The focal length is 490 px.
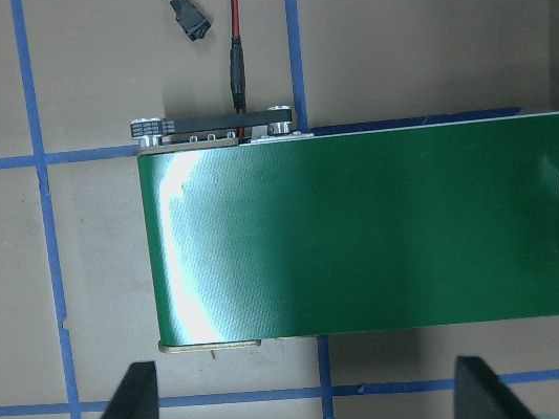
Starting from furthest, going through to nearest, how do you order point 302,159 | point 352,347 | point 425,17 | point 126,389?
point 352,347 → point 425,17 → point 302,159 → point 126,389

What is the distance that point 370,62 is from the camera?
1.362 ft

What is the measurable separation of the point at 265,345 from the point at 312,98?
22.7cm

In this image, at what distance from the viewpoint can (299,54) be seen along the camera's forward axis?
41.5 cm

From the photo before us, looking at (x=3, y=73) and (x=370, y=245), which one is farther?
(x=3, y=73)

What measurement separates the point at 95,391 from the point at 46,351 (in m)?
0.060

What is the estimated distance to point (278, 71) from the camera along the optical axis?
16.42 inches

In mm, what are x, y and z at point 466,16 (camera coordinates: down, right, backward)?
(-163, 157, -409)

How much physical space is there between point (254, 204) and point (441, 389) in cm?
25.3

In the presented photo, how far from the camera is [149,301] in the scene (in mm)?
448

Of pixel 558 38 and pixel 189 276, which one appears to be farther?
pixel 558 38

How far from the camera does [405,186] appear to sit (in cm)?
35.8

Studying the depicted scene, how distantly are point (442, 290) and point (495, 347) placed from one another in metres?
0.126

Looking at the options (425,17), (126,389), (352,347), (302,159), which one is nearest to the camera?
(126,389)

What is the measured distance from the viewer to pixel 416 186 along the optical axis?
35.7 cm

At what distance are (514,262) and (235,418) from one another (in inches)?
11.16

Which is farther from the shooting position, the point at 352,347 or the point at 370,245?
the point at 352,347

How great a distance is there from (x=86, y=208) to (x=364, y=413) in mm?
317

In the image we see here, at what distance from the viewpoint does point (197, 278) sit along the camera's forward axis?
1.211 feet

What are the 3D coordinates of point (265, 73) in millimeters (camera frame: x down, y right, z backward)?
(-118, -12, -417)

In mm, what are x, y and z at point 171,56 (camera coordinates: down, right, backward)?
(-134, -94, -417)

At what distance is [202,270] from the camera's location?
0.368 m

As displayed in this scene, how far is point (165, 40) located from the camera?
41.5cm
